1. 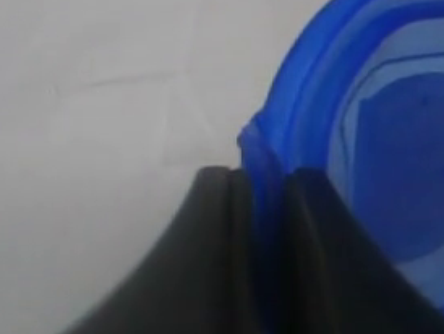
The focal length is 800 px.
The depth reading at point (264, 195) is 10.7 cm.
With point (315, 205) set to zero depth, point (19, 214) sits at 28.1 cm.
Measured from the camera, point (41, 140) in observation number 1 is 38.4 cm away.
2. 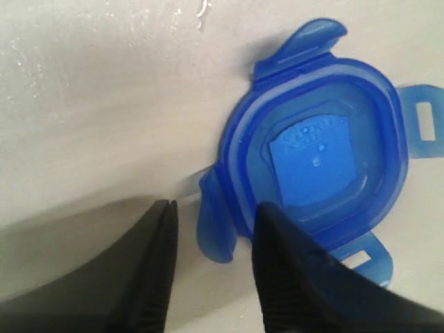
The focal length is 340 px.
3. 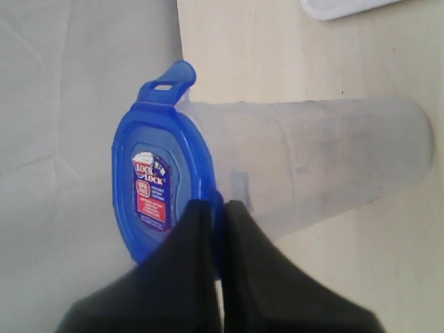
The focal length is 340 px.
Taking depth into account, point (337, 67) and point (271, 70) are 7.9 cm apart.
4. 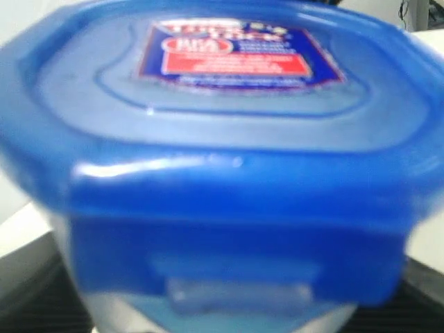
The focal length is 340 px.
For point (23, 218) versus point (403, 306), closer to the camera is point (403, 306).
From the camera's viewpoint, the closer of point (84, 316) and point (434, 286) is point (434, 286).
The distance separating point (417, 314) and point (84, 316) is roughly 7.8 cm.
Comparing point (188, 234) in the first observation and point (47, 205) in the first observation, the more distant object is point (47, 205) in the first observation.
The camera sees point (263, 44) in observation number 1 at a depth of 42.2 cm.
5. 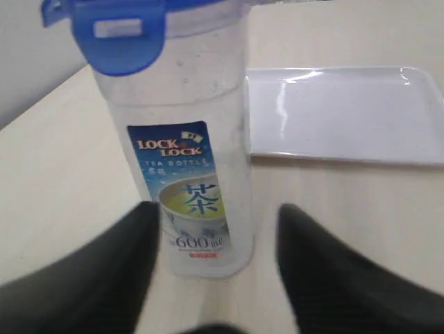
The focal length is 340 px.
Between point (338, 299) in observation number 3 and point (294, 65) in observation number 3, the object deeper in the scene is point (294, 65) in observation number 3.
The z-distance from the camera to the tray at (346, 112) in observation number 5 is 34.8 cm.
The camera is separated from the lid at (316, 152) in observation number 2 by 14.1 cm.
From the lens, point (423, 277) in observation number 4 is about 7.3 cm away.
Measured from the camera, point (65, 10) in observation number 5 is 12.0 cm away.
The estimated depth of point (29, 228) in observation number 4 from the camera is 40.2 cm.
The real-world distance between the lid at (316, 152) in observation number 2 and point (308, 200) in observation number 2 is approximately 2.1 cm.
